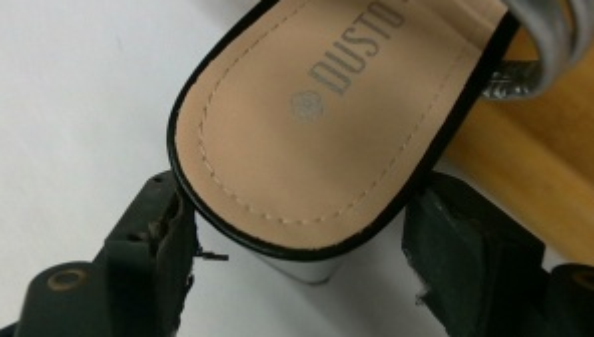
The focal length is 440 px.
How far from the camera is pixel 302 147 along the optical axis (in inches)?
3.28

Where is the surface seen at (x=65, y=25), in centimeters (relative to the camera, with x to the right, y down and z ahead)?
(-9.0, -5.6, 16.2)

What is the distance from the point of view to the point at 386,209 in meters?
0.080

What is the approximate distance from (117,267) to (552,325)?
0.218ft

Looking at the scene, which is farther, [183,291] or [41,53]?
[41,53]

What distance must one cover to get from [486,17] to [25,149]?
0.503ft

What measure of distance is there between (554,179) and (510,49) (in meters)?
0.047

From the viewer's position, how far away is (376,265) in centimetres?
14.3

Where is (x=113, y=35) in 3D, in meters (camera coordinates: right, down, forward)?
(-0.070, -0.051, 0.161)

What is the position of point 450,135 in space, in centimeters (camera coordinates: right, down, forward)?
(3.0, -0.6, 8.8)

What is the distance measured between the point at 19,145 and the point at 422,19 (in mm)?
143

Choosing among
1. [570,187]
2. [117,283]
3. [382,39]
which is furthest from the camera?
[570,187]

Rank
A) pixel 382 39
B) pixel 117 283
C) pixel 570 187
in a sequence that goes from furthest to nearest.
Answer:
pixel 570 187 > pixel 382 39 > pixel 117 283

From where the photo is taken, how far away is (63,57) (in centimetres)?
15.9

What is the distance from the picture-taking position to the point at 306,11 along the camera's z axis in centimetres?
9.6

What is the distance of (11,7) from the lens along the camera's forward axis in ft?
0.539

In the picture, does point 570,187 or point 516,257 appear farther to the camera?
point 570,187

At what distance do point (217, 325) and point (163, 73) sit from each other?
0.300 feet

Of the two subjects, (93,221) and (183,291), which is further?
(93,221)

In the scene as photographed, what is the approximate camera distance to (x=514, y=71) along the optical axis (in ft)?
0.350

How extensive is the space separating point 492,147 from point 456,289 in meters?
0.079

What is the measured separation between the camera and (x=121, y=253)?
6.8 cm

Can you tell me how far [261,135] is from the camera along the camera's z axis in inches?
3.30
